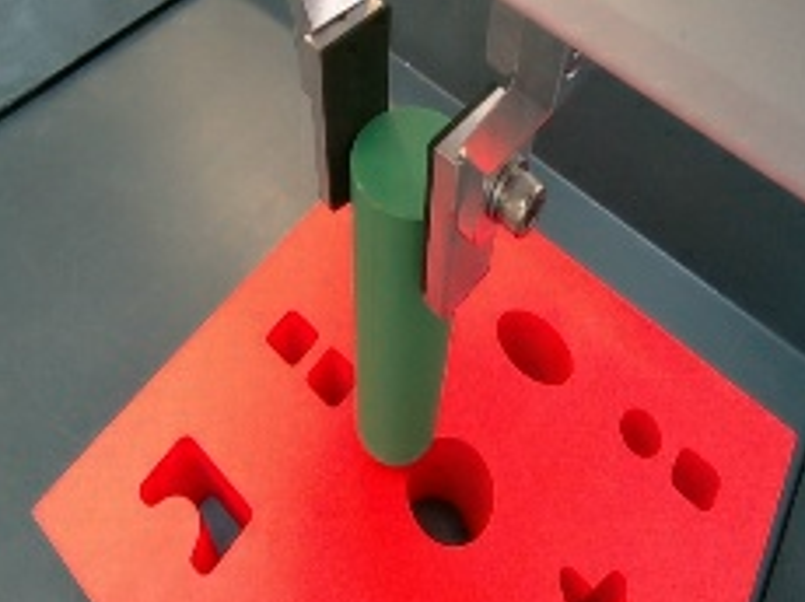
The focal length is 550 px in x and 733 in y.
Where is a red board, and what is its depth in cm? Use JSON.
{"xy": [281, 593], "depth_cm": 20.2}
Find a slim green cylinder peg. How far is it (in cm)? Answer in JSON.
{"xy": [400, 348], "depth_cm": 16.8}
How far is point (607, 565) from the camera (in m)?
0.212
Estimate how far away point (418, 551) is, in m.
0.211
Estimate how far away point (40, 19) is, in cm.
38.8
